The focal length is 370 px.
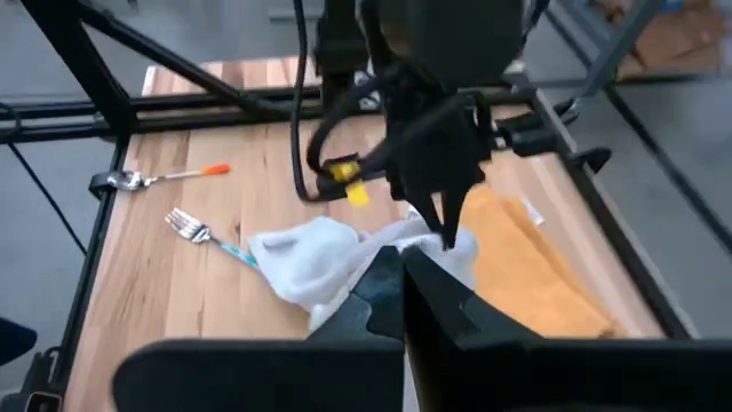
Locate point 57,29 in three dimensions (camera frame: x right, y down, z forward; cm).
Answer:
(-39.1, -22.4, 46.7)

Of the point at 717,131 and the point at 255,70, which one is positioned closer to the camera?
the point at 255,70

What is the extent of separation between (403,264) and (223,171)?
0.555 meters

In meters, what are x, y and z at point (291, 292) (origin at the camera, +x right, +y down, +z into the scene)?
(-0.088, 0.104, 0.442)

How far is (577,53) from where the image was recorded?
208.2cm

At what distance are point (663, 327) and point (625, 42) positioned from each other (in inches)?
51.86

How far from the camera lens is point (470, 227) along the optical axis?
1.755ft

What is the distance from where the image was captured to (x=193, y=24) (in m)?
2.039

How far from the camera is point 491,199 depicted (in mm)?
564

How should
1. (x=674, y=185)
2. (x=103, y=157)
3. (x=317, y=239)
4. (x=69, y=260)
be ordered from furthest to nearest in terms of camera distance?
(x=674, y=185)
(x=69, y=260)
(x=103, y=157)
(x=317, y=239)

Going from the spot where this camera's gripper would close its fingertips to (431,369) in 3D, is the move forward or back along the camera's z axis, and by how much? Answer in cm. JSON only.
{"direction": "back", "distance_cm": 3.5}

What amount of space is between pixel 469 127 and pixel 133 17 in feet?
8.112

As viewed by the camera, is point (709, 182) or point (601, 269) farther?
point (709, 182)

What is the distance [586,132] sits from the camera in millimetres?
1750

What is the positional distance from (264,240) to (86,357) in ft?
0.790

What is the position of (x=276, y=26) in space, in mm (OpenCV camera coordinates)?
(-498, -1002, 2069)

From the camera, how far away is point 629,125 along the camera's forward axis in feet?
5.901

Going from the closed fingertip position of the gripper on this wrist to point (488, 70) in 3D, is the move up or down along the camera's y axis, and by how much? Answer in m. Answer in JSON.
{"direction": "up", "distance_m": 0.086}

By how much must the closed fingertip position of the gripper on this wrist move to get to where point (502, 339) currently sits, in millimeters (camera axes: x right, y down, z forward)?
(11, 3, -51)

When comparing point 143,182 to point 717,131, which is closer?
point 143,182

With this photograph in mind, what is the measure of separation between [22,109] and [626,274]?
977 mm

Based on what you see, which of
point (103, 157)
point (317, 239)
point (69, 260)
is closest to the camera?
point (317, 239)

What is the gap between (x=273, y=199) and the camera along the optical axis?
1.860 feet

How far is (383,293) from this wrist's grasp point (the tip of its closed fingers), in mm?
35

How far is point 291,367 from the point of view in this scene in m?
0.034

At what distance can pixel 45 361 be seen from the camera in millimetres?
400

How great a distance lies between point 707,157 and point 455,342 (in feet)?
7.523
